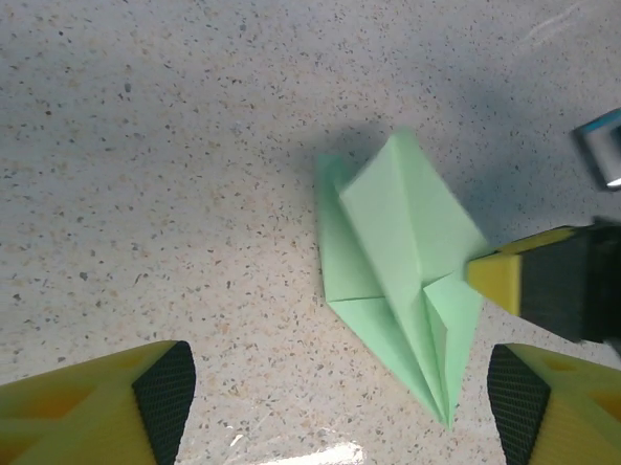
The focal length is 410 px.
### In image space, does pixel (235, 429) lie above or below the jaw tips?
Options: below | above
below

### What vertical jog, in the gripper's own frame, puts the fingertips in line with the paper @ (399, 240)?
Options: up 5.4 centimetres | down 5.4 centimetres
down 5.4 centimetres

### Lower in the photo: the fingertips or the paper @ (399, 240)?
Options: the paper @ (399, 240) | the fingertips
the fingertips

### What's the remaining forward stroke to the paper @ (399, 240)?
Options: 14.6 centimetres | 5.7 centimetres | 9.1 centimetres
14.6 centimetres

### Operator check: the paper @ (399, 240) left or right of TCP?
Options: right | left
right

